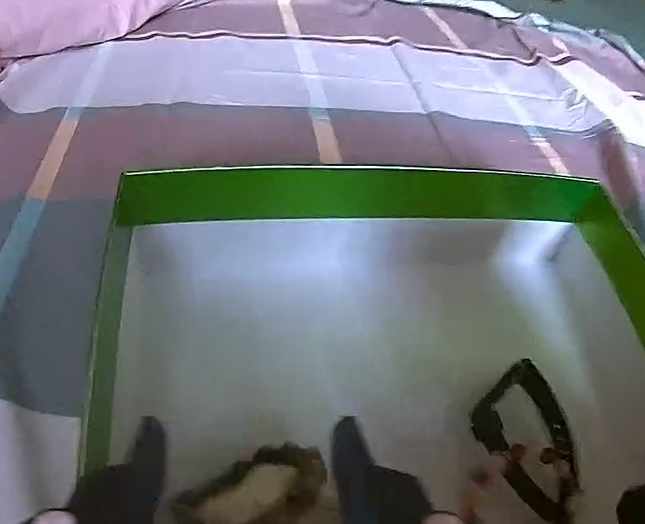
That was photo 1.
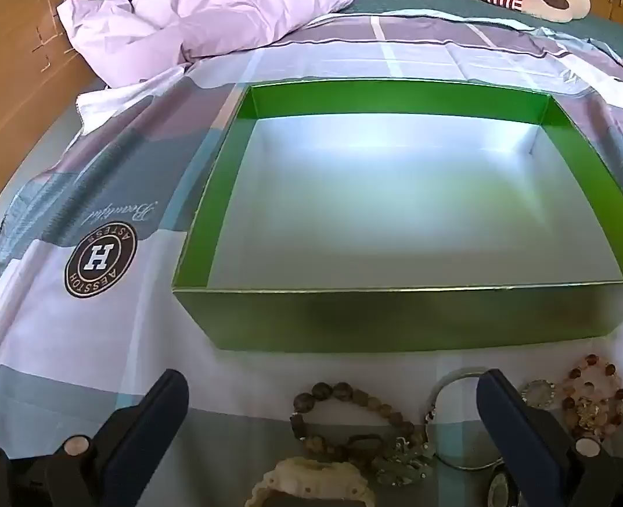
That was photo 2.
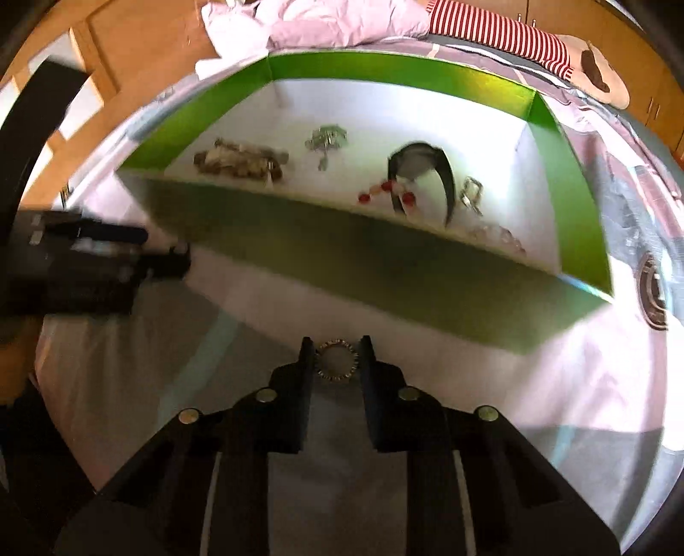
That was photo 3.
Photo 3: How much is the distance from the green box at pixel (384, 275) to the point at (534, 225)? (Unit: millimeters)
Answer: 119 mm
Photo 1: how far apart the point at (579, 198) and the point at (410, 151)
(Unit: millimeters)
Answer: 146 mm
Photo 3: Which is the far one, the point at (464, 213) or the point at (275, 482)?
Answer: The point at (464, 213)
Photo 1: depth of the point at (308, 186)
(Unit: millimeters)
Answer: 247 mm
